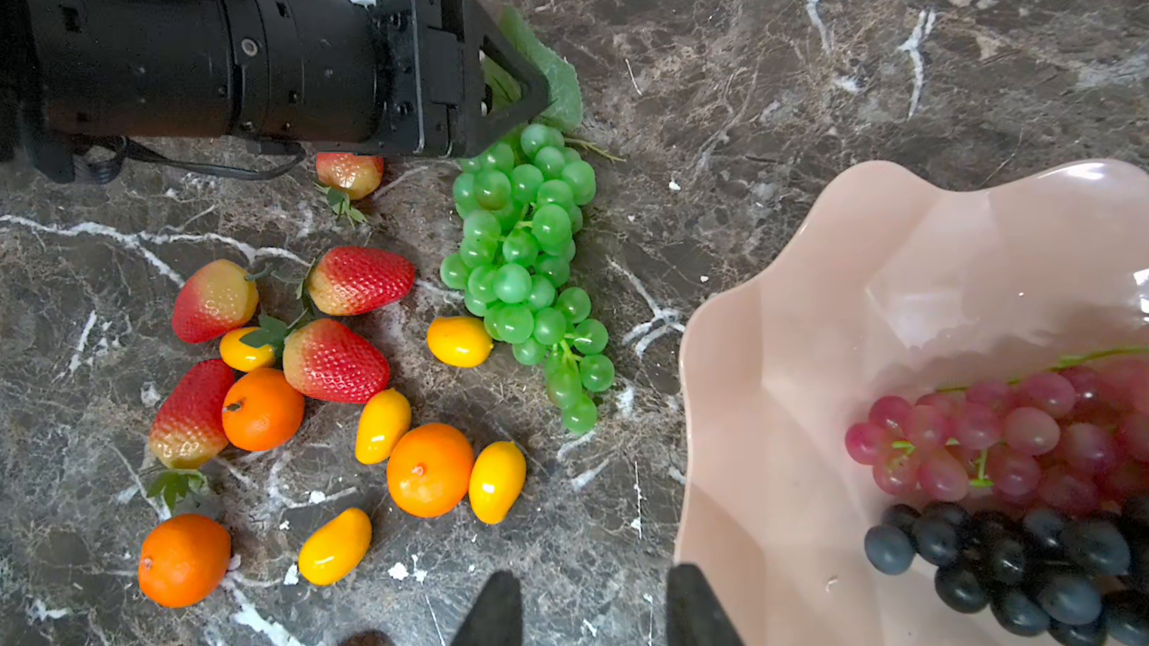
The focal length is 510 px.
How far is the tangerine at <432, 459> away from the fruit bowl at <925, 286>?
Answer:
10 inches.
